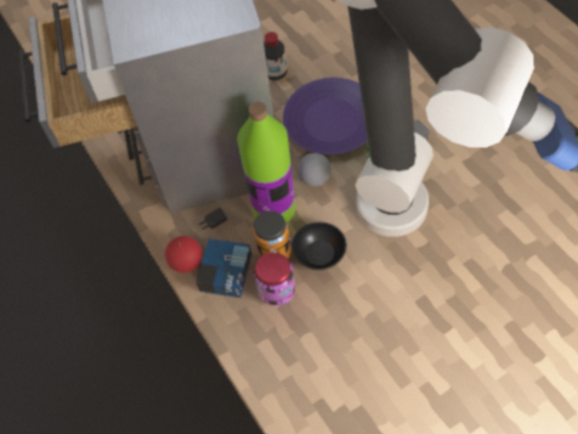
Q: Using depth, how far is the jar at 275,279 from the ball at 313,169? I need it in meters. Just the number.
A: 0.27
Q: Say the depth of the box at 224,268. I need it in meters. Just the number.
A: 1.46
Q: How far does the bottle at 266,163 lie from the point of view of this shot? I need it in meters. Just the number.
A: 1.36
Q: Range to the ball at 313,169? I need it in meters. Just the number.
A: 1.53
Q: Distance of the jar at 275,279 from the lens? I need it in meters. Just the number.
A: 1.37
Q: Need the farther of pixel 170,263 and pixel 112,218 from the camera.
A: pixel 112,218
